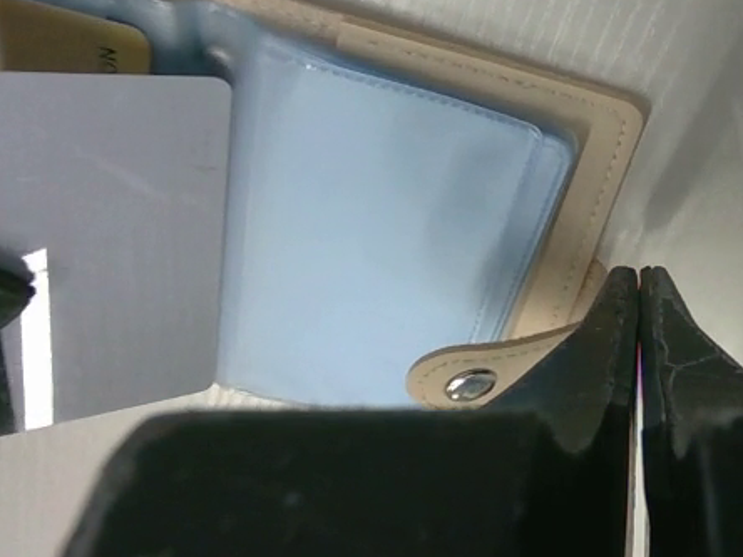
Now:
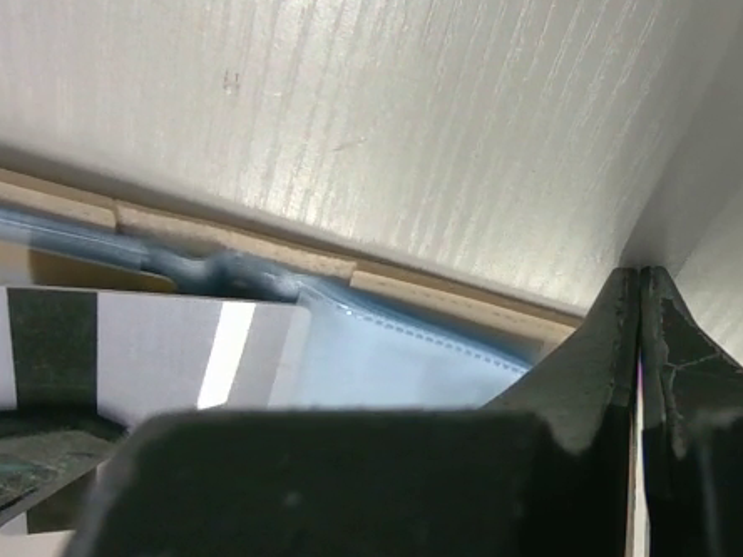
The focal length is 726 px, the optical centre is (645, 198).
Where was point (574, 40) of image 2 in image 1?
[601, 58]
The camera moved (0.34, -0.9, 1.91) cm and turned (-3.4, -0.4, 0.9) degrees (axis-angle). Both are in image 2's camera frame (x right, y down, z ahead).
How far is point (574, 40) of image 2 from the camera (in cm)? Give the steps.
Match in image 1: (601, 58)
Lens distortion: small
Without the rotation = (601, 58) rotated by (3.4, 0.4, -0.9) degrees = (603, 13)
Shift in x = 603 − 574 = 29 px
Pixels from centre = 603 − 645 = -42 px
Depth = (focal length × move right − pixels from centre × move ahead) ÷ shift = (726 × 0.34 − (-42) × 1.91) ÷ 29 = (246.84 − (-80.22)) ÷ 29 = 327.06 ÷ 29 = 11.3 cm
